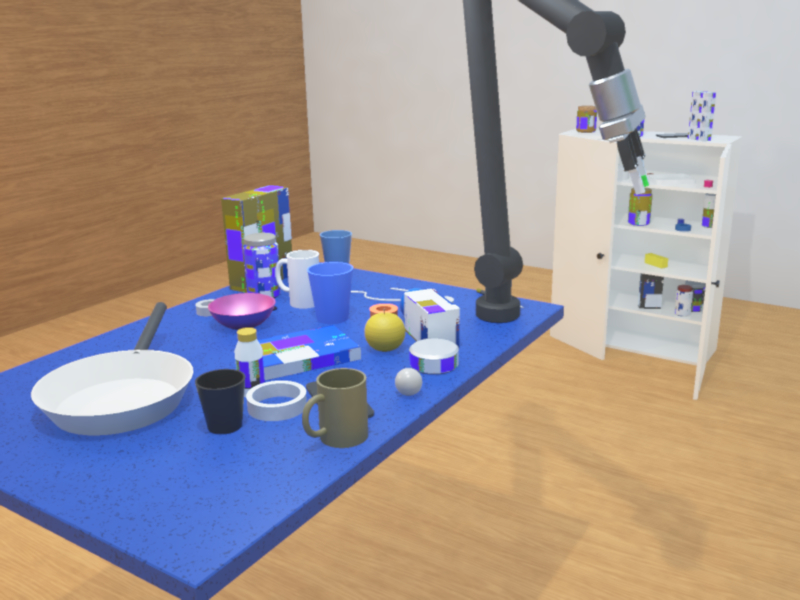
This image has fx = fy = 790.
- Between the mug seen at 339,408 and the box seen at 252,220, which is at greater depth?
- the box
- Are the camera and the point at 749,54 separated by more than 7 m? Reply YES or NO.
- NO
- Which of these two is further from the camera: the point at 784,356, the point at 314,346?
- the point at 784,356
- From where this photo was taken, how far away is the point at 300,359 in m?
- 1.35 m
